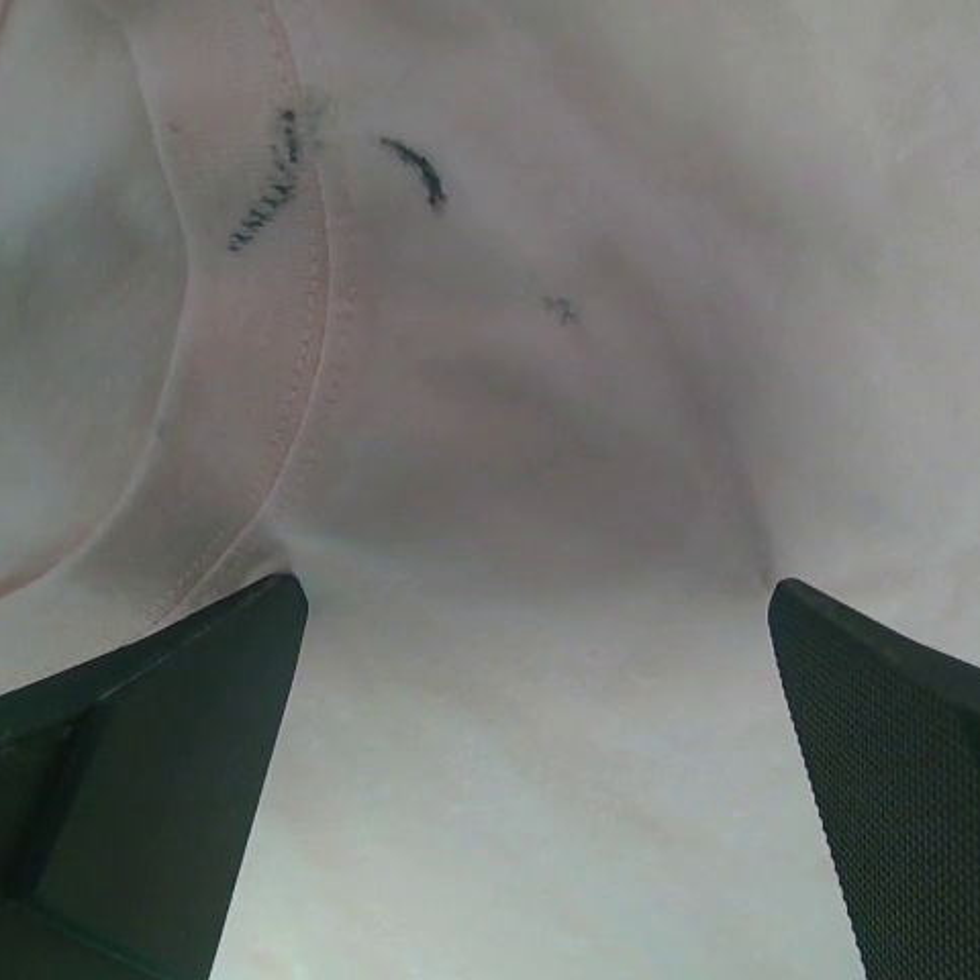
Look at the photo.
**Question:** What is the depth value of the cloth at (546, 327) (centimetres)? Round it. Digits only.
**Answer:** 13

